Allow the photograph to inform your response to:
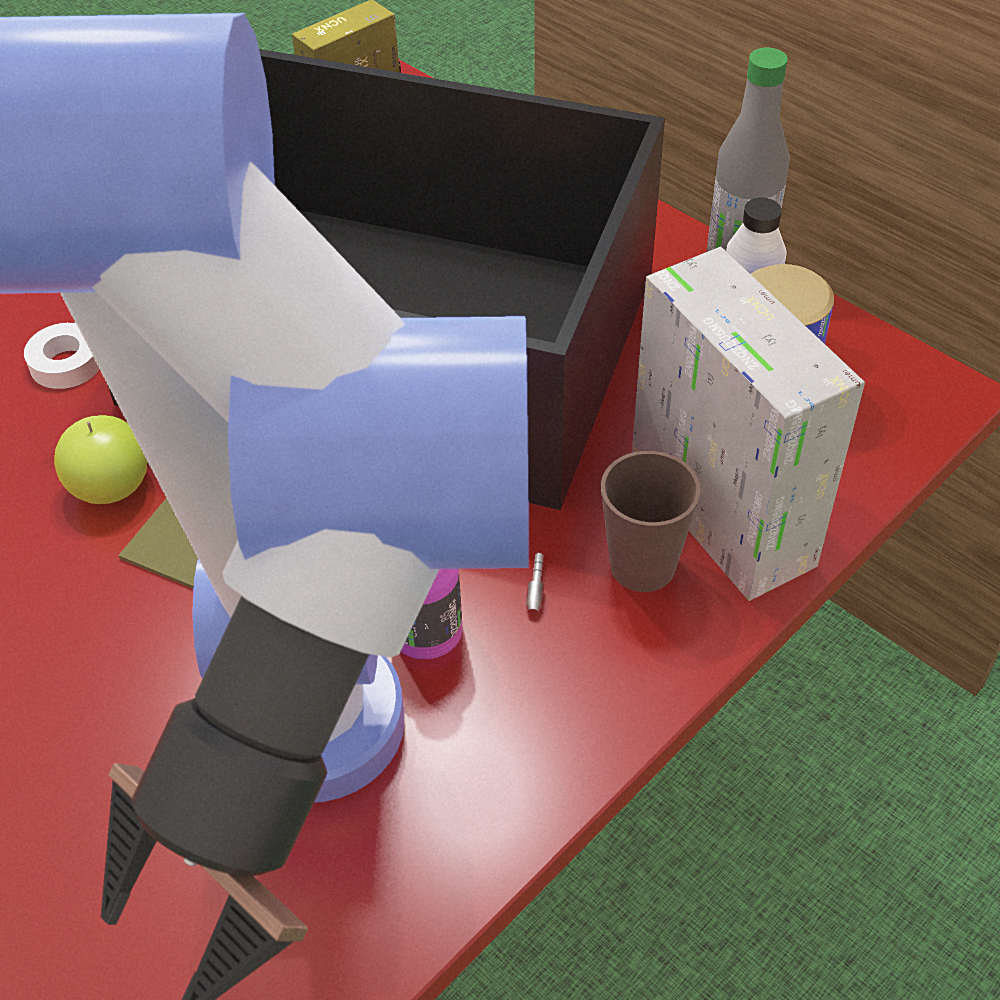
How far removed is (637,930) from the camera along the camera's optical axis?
1.694 metres

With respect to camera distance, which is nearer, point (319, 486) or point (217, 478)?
point (319, 486)

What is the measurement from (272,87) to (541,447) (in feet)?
1.491

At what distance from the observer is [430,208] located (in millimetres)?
1293

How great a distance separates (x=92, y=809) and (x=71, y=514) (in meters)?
0.270

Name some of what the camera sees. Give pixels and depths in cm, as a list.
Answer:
- box [744,416]: 93.1 cm

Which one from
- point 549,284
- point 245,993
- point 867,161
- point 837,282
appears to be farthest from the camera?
point 837,282

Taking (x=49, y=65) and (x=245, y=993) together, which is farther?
(x=245, y=993)

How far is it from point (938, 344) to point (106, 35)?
4.259 ft

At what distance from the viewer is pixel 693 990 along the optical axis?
1.645 meters

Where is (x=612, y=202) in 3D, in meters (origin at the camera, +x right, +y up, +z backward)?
(0.100, 0.264, -1.221)

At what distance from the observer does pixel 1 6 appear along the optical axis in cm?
313.1

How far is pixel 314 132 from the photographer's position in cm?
126.9

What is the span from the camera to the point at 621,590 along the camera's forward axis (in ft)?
3.429

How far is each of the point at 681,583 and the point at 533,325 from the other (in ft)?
1.010

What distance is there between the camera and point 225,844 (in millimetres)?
491

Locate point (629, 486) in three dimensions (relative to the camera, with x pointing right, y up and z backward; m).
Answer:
(0.097, 0.010, -1.029)

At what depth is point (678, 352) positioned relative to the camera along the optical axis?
97.9 centimetres
